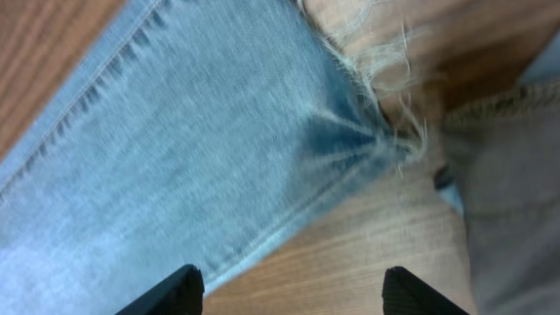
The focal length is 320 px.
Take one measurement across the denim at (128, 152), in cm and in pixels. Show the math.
True size: about 15.8 cm
Edges: (73, 73), (221, 284)
Size in pixels = sqrt((221 - 73)^2 + (284 - 73)^2) = 258 px
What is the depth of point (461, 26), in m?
0.112
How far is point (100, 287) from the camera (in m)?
0.271
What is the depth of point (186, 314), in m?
0.083
